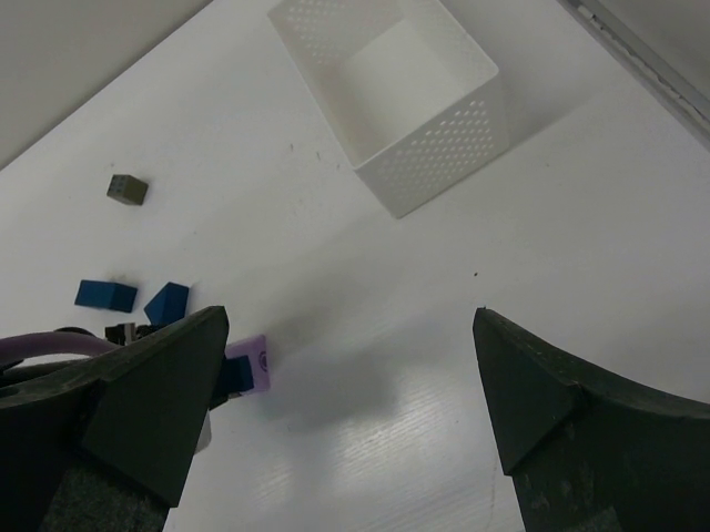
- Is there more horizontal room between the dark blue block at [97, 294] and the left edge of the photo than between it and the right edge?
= no
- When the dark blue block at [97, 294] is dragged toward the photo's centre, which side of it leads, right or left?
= right
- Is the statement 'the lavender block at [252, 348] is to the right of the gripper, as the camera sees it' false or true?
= false
